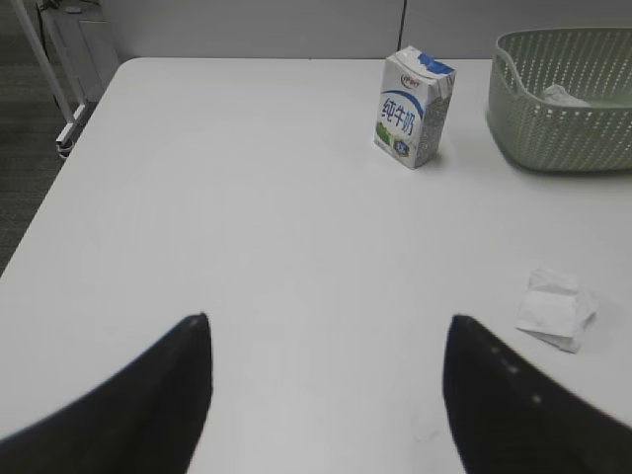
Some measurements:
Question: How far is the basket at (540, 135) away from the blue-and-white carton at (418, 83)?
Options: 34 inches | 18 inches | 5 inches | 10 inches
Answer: 5 inches

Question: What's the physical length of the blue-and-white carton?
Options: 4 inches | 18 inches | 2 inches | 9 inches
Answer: 4 inches

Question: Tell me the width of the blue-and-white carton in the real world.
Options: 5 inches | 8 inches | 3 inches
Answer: 3 inches

